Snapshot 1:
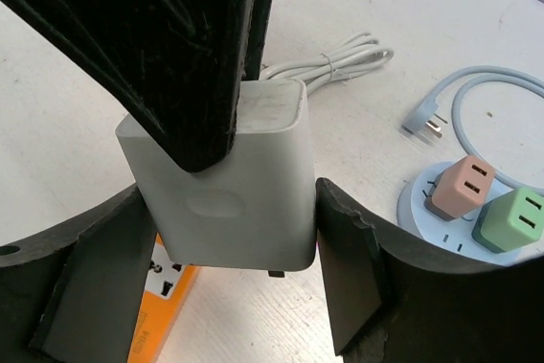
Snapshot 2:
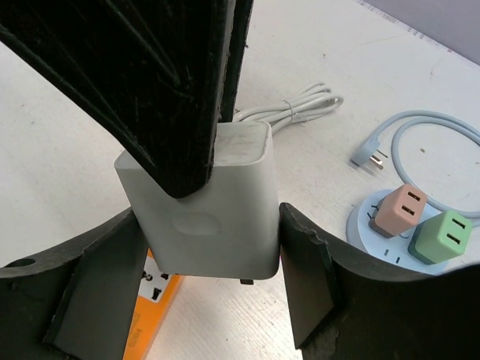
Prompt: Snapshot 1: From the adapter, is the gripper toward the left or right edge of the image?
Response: left

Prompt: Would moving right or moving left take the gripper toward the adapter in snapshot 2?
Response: right

